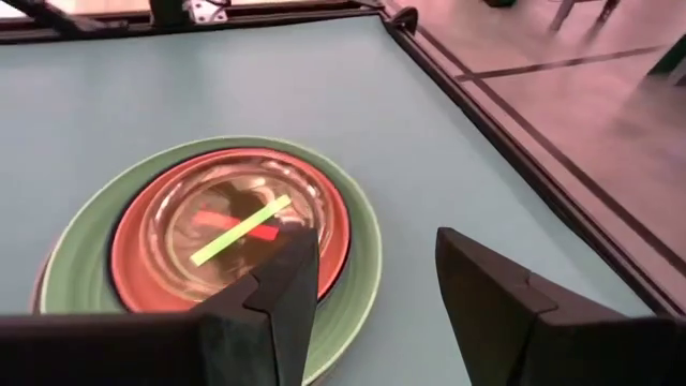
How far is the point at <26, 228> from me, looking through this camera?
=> That's 30.7 cm.
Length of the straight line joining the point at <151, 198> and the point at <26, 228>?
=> roughly 12.5 cm
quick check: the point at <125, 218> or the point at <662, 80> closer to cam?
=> The point at <125, 218> is nearer.
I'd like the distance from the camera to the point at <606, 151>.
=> Roughly 200.3 cm.
